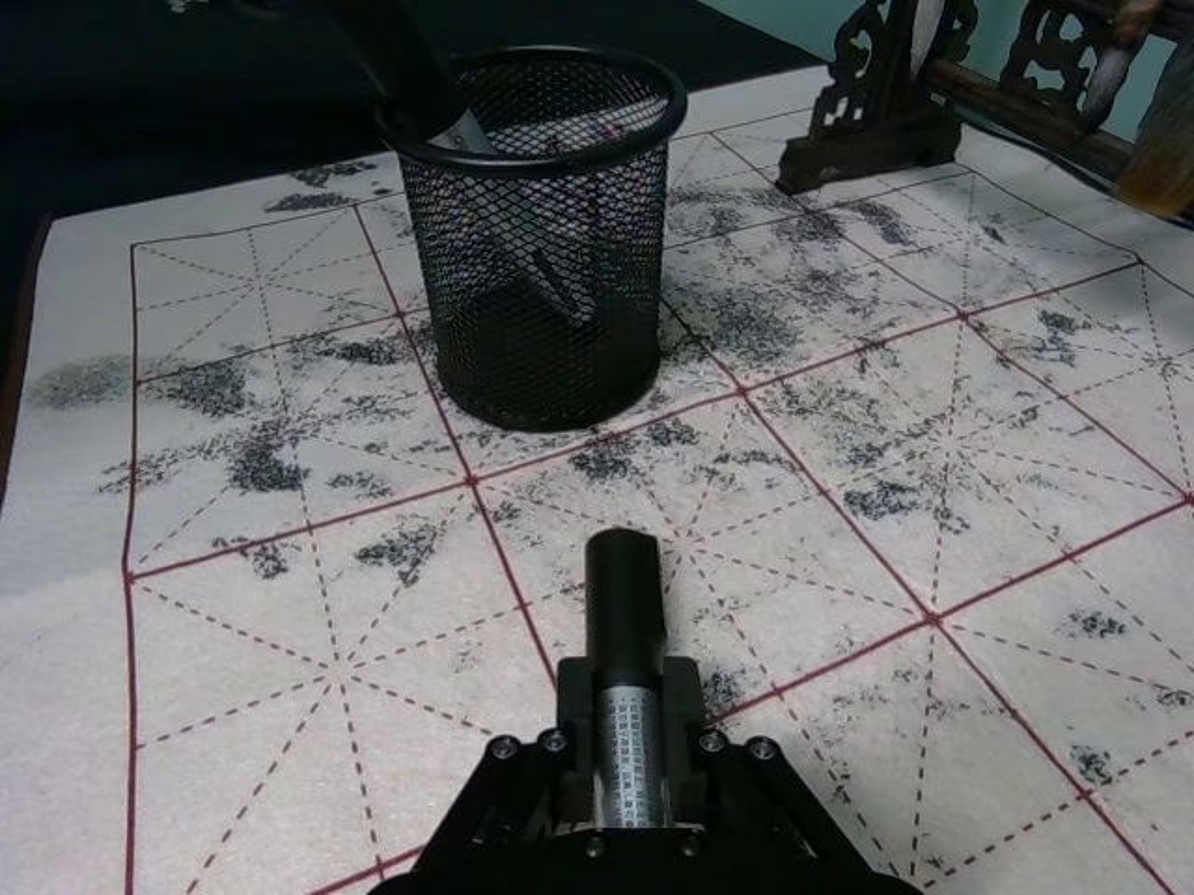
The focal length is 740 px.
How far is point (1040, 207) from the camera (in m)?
0.355
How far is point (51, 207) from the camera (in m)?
0.375
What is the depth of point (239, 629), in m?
0.202
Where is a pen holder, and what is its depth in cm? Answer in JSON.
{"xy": [545, 278], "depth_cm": 21.4}
